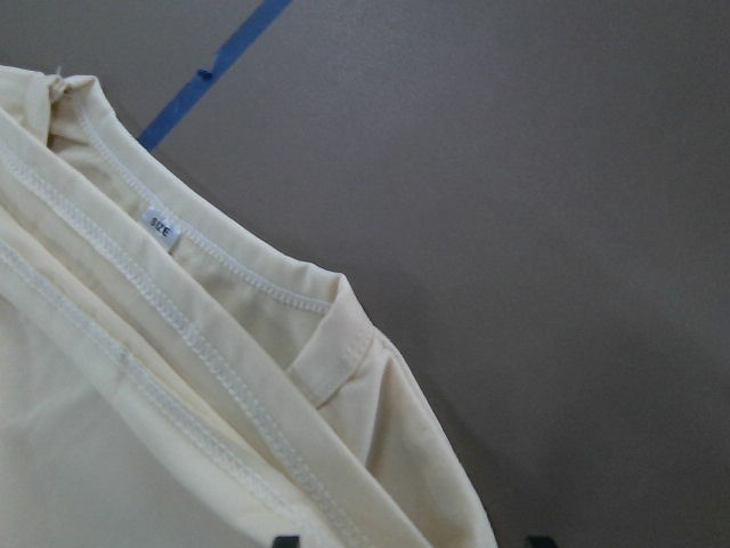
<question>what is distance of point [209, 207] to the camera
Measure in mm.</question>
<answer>Point [209, 207] sits about 203 mm away.</answer>
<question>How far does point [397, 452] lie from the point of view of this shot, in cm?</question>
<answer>Roughly 16.8 cm.</answer>
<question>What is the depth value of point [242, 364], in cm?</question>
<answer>The depth is 18.2 cm.</answer>
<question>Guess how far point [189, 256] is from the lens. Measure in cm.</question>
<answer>I'd say 20.0 cm.</answer>
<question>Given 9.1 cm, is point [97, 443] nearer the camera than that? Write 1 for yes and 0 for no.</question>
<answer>0</answer>
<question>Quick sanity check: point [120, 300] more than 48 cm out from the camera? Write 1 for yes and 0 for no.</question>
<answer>0</answer>
